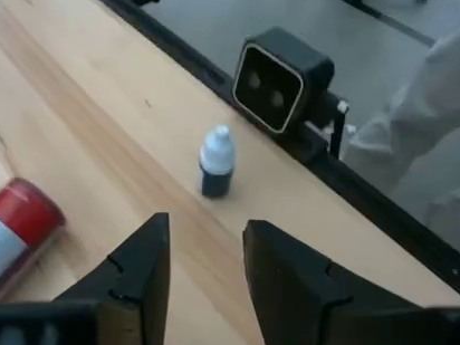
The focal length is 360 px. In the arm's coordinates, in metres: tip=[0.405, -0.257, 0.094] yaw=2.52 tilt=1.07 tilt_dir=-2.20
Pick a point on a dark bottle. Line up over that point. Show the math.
Dark bottle: at (216, 164)
Spot straight below the gripper: (199, 317)
Error right in the image ≈ 0.009 m
Error up in the image ≈ 0.061 m
Image right, in the arm's axes = (cos(yaw), sin(yaw)) = (cos(2.52), sin(2.52)) = (-0.813, 0.582)
Image up, in the arm's axes = (-sin(yaw), cos(yaw)) = (-0.582, -0.813)
Move = error right × image right + error up × image up = 0.009 × (-0.813, 0.582) + 0.061 × (-0.582, -0.813) = (-0.043, -0.044) m
Target = tip + move = (0.405, -0.257) + (-0.043, -0.044) = (0.362, -0.301) m
Length of the move = √((-0.043)² + (-0.044)²) = 0.062 m
Already lined up (within 0.02 m)? 0.062 ≥ 0.02, so no
